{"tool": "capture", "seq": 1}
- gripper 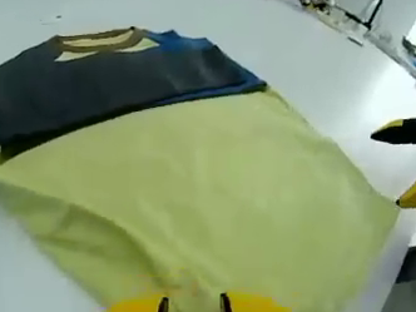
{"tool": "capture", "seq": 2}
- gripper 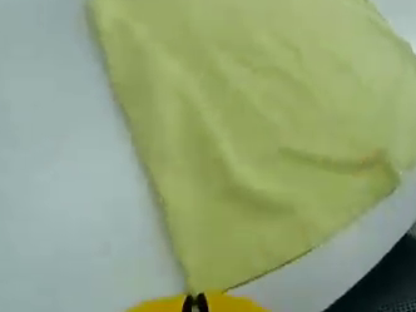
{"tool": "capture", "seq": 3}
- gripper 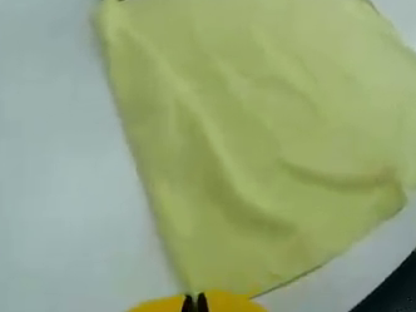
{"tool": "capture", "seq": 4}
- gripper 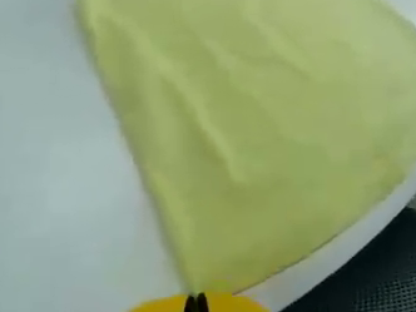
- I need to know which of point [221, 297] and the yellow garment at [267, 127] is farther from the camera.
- The yellow garment at [267, 127], by depth.
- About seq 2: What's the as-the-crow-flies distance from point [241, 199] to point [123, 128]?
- Just about 7.6 centimeters.
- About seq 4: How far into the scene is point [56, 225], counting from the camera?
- I'd estimate 11.9 centimeters.
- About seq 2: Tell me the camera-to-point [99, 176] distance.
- Around 13.2 centimeters.
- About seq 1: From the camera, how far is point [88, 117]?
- Roughly 21.4 centimeters.
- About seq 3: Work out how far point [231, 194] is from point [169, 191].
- Best guess: 3.3 centimeters.
